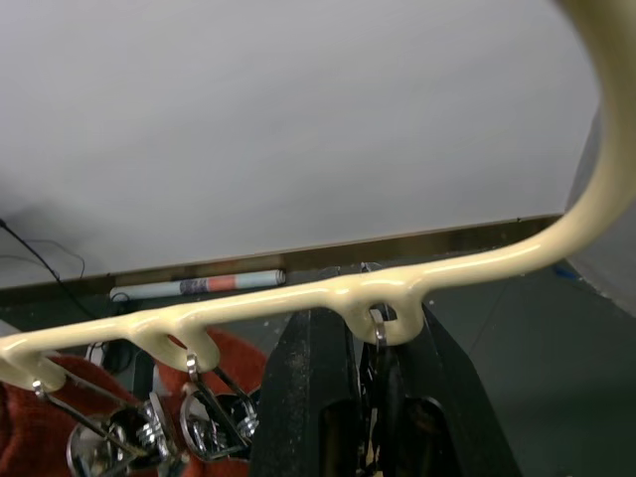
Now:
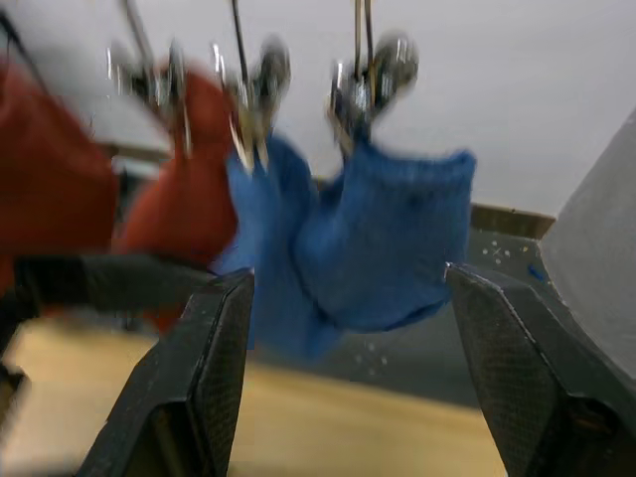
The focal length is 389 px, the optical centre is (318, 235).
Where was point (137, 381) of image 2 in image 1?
on the gripper
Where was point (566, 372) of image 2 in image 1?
on the gripper
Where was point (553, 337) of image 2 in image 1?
on the gripper
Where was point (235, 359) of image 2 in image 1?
on the gripper
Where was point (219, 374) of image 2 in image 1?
on the gripper
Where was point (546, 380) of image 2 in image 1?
on the gripper
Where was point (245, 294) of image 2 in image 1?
on the gripper
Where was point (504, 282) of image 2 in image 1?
on the gripper
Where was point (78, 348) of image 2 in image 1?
out of view
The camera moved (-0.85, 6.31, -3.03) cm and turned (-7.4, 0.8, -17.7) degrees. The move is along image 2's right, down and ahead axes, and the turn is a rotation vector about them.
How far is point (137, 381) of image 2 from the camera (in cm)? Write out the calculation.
Match in image 1: it moves with the camera, so can't triangulate
Depth ≈ 6.3 cm
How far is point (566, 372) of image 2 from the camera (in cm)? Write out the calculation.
Match in image 1: it moves with the camera, so can't triangulate
Depth ≈ 6.0 cm
